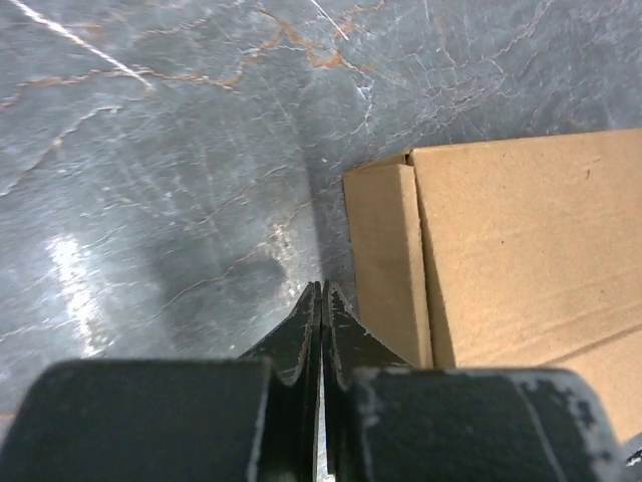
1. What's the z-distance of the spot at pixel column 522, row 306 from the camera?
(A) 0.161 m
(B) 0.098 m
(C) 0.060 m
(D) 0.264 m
(A) 0.161 m
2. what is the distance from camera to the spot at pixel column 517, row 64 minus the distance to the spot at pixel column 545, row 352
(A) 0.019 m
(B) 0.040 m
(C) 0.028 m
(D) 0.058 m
(D) 0.058 m
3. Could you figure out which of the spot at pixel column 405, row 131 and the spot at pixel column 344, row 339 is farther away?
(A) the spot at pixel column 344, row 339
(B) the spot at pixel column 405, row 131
(B) the spot at pixel column 405, row 131
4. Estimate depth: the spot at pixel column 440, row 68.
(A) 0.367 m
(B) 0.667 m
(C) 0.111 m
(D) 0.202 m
(D) 0.202 m
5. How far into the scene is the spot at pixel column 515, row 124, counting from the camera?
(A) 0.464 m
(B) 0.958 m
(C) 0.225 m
(C) 0.225 m
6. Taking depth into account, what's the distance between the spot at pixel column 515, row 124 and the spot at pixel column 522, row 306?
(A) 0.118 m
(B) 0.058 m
(A) 0.118 m
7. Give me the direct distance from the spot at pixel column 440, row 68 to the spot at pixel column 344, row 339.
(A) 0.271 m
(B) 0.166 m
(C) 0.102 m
(B) 0.166 m
